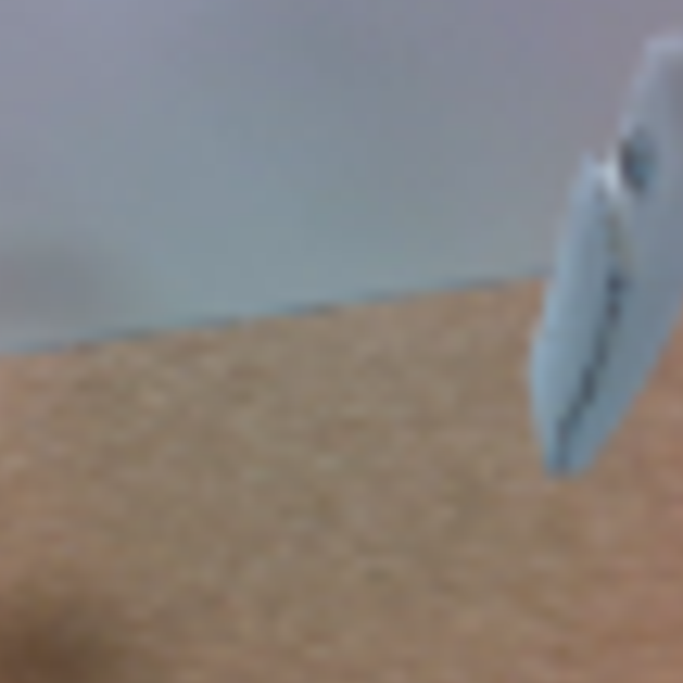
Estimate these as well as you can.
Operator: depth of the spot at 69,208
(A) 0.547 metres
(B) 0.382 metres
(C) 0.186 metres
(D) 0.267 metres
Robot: A
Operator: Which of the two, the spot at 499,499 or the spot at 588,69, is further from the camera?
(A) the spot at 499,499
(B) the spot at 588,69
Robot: B
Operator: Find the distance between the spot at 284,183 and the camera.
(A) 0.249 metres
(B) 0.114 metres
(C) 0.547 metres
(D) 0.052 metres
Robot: C
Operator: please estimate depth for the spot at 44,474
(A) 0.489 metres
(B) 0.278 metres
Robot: A
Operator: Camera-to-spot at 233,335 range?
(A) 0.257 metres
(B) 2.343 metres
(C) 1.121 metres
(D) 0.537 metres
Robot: D
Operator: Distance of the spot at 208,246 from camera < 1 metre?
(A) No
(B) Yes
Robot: B
